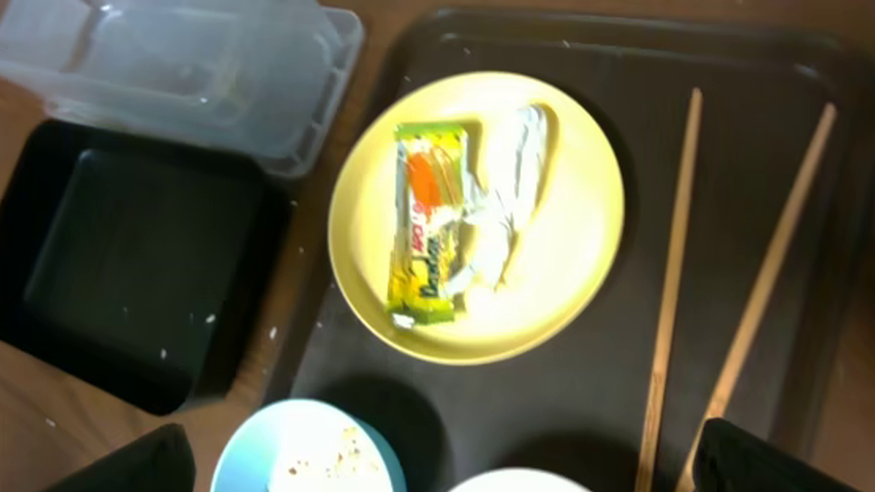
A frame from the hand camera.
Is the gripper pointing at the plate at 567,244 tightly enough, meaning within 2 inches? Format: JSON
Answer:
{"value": false}
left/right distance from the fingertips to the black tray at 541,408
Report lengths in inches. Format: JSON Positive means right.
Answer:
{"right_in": 2.4}
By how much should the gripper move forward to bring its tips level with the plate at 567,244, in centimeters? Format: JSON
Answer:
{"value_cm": 21.4}
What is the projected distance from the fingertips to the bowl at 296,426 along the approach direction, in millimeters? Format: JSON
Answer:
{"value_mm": 176}
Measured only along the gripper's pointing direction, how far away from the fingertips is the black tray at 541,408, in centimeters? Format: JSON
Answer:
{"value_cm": 16.5}
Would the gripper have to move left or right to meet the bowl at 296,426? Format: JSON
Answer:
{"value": "left"}
